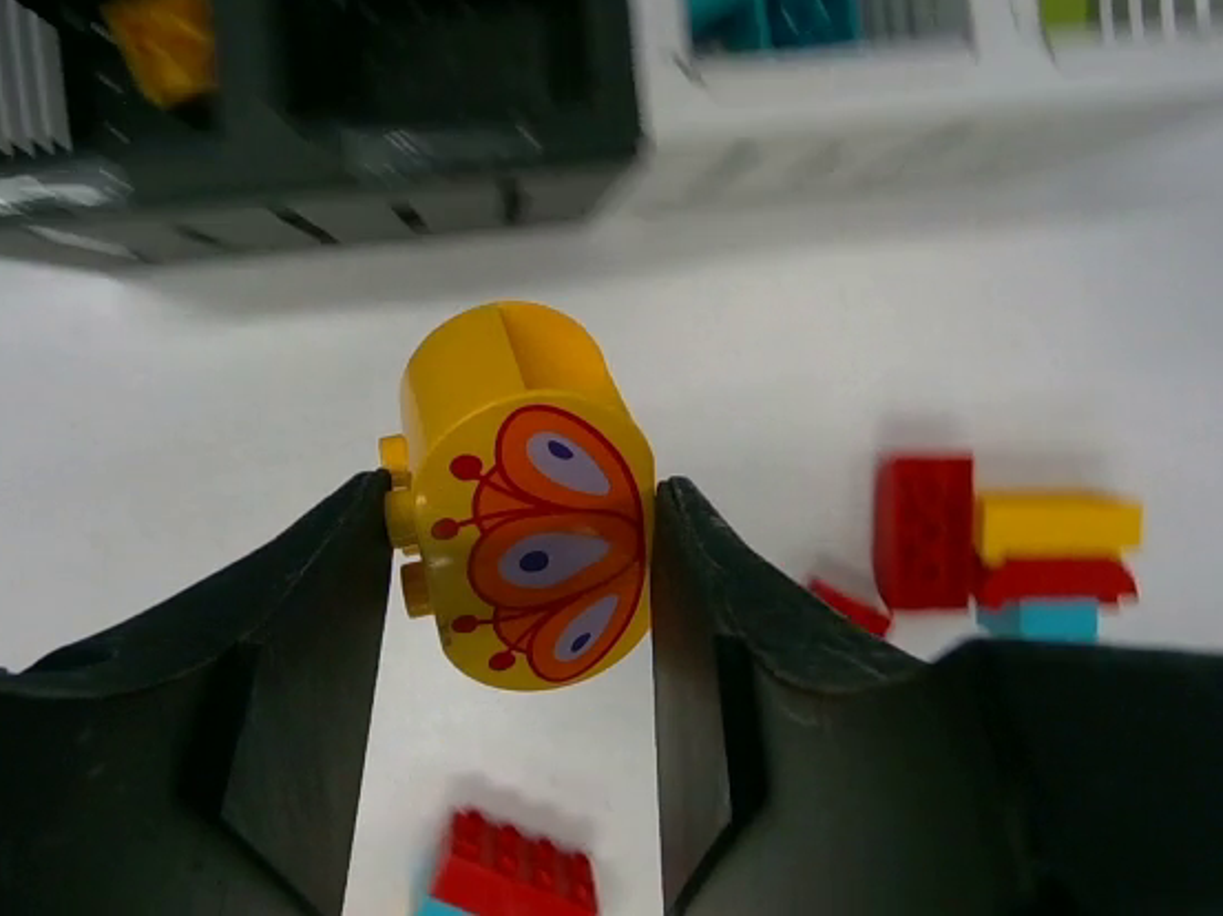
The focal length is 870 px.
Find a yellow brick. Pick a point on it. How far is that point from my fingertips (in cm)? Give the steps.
Where the fingertips would meet: at (509, 497), depth: about 14.9 cm
Yellow brick: at (1016, 523), depth: about 32.6 cm
Ahead = object depth - fingertip depth = 32.6 - 14.9 = 17.7 cm
Right of the fingertips: about 18.6 cm
Down from the fingertips: about 3.0 cm
Distance = sqrt(ahead^2 + right^2 + down^2) = sqrt(17.7^2 + 18.6^2 + 3.0^2) = 25.9 cm
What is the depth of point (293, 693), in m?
0.090
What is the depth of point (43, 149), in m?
0.267
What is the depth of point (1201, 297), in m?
0.356
